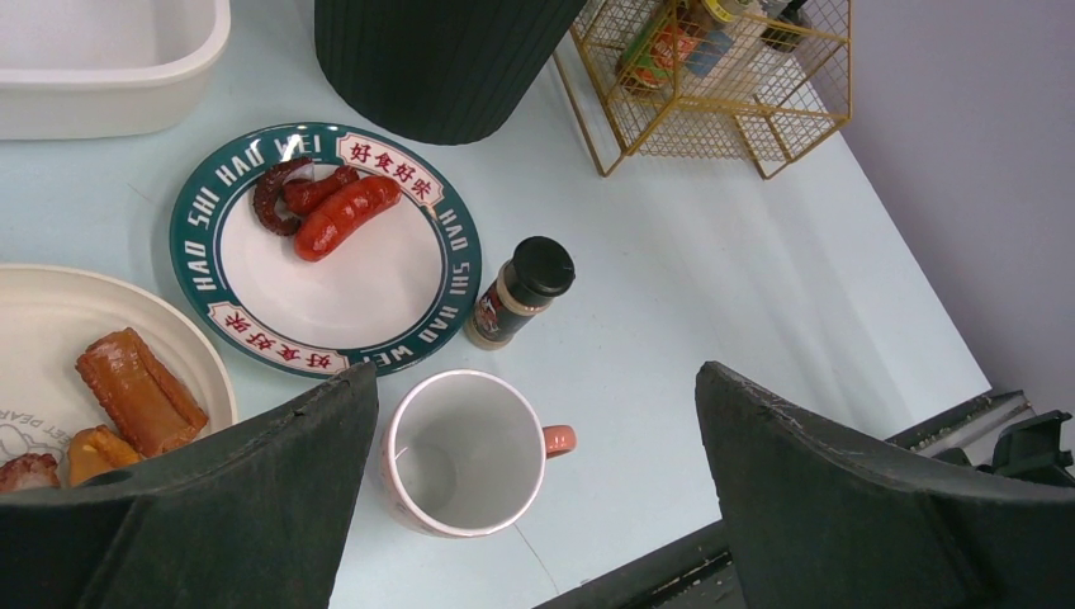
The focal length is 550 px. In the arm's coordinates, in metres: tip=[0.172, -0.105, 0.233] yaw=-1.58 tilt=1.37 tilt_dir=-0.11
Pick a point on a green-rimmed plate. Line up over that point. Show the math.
Green-rimmed plate: at (370, 305)
Where the gripper would land: (385, 493)
Offset right in the image ≈ -0.026 m
Offset up in the image ≈ 0.124 m
Image right, in the arm's axes = (cos(yaw), sin(yaw)) = (cos(-1.58), sin(-1.58)) = (-0.009, -1.000)
Image up, in the arm's axes = (-sin(yaw), cos(yaw)) = (1.000, -0.009)
Move = offset right × image right + offset up × image up = -0.026 × (-0.009, -1.000) + 0.124 × (1.000, -0.009) = (0.124, 0.025) m
Target = tip + move = (0.172, -0.105) + (0.124, 0.025) = (0.296, -0.080) m
Distance to move = √(0.124² + 0.025²) = 0.126 m
Lined up already (within 0.02 m)? 0.126 ≥ 0.02, so no
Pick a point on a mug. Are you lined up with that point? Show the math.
Mug: at (468, 447)
Where the gripper would land: (385, 493)
Offset right in the image ≈ 0.041 m
Offset up in the image ≈ 0.025 m
Image right, in the arm's axes = (cos(yaw), sin(yaw)) = (cos(-1.58), sin(-1.58)) = (-0.009, -1.000)
Image up, in the arm's axes = (-sin(yaw), cos(yaw)) = (1.000, -0.009)
Move = offset right × image right + offset up × image up = 0.041 × (-0.009, -1.000) + 0.025 × (1.000, -0.009) = (0.025, -0.041) m
Target = tip + move = (0.172, -0.105) + (0.025, -0.041) = (0.197, -0.146) m
Distance to move = √(0.025² + (-0.041)²) = 0.048 m
Lined up (within 0.02 m)? 0.048 ≥ 0.02, so no
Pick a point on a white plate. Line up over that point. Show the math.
White plate: at (65, 305)
Where the gripper would land: (385, 493)
Offset right in the image ≈ -0.188 m
Offset up in the image ≈ 0.087 m
Image right, in the arm's axes = (cos(yaw), sin(yaw)) = (cos(-1.58), sin(-1.58)) = (-0.009, -1.000)
Image up, in the arm's axes = (-sin(yaw), cos(yaw)) = (1.000, -0.009)
Move = offset right × image right + offset up × image up = -0.188 × (-0.009, -1.000) + 0.087 × (1.000, -0.009) = (0.089, 0.187) m
Target = tip + move = (0.172, -0.105) + (0.089, 0.187) = (0.261, 0.082) m
Distance to move = √(0.089² + 0.187²) = 0.207 m
Lined up already (within 0.02 m)? 0.207 ≥ 0.02, so no
